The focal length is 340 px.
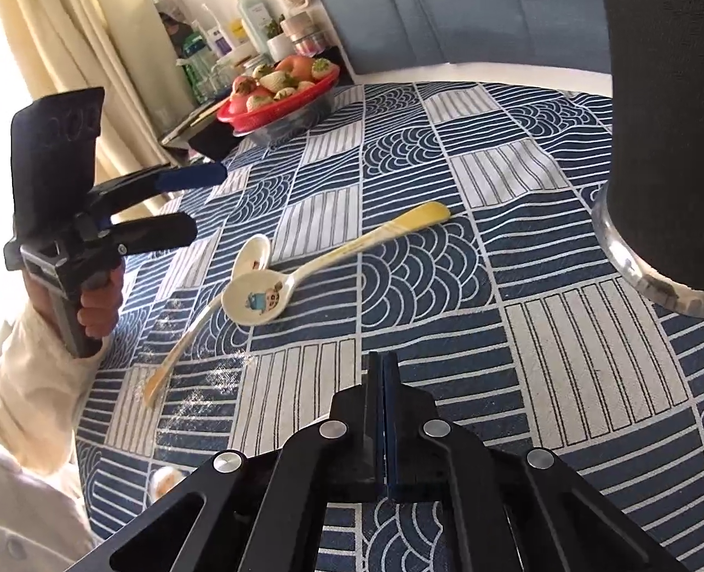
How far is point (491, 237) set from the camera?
0.589 ft

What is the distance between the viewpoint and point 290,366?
7.04 inches

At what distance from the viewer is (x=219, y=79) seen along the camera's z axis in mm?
713

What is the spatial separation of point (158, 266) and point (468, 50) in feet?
1.64

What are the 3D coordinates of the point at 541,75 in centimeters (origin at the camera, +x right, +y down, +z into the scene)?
(22.3, -25.3, 29.9)

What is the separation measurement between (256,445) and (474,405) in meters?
0.11

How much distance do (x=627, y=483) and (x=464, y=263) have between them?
13.8cm

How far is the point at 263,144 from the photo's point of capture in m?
0.43

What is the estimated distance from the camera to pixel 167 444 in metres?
0.18

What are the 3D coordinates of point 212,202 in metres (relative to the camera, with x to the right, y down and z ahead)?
(-0.171, -0.101, 0.379)

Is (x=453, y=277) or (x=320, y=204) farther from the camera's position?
(x=320, y=204)

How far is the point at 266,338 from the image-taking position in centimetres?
20.0

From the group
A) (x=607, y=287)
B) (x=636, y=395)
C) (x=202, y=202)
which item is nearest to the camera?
(x=636, y=395)

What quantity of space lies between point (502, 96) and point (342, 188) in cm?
20.5

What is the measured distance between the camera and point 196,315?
24.9cm

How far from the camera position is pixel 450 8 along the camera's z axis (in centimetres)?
33.1

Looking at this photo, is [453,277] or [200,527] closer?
[200,527]

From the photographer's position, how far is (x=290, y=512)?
0.05m

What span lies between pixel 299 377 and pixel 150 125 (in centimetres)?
105.3

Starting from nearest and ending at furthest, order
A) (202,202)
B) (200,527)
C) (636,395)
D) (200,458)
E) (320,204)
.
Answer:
(200,527) < (636,395) < (200,458) < (320,204) < (202,202)

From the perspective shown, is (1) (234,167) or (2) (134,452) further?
(1) (234,167)

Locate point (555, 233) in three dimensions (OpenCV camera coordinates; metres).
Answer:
(0.113, -0.029, 0.163)

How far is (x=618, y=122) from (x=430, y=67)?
443 millimetres
